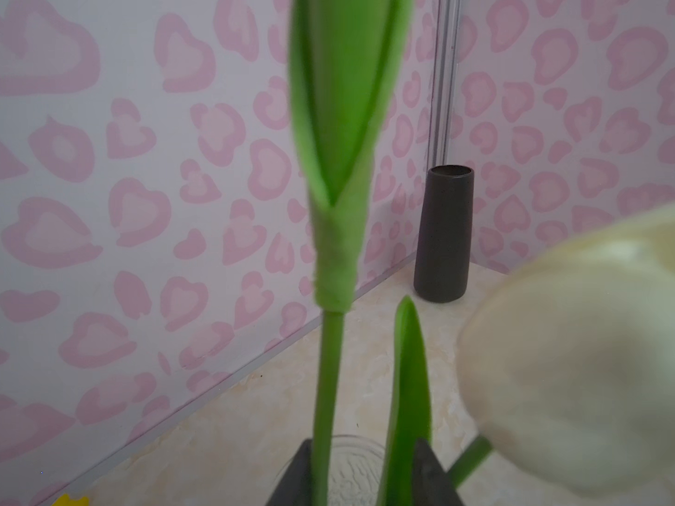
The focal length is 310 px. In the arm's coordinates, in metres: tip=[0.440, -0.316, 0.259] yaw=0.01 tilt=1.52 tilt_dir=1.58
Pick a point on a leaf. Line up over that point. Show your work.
Leaf: pixel (409, 384)
Spot straight below the gripper: (360, 457)
Offset right in the picture ≈ 0.016 m
Offset up in the picture ≈ 0.012 m
Picture right, in the arm's axes = (cos(yaw), sin(yaw)) = (cos(0.01), sin(0.01)) = (1.000, 0.010)
Picture up, in the arm's axes = (-sin(yaw), cos(yaw)) = (-0.010, 1.000)
Move = offset right × picture right + offset up × picture up = 0.016 × (1.000, 0.010) + 0.012 × (-0.010, 1.000) = (0.016, 0.012) m
Goal = tip + move = (0.440, -0.316) + (0.016, 0.012) = (0.456, -0.304) m
Length of the move = √(0.016² + 0.012²) = 0.02000 m
Lined up before the move (within 0.02 m)? 0.02000 ≥ 0.02, so no
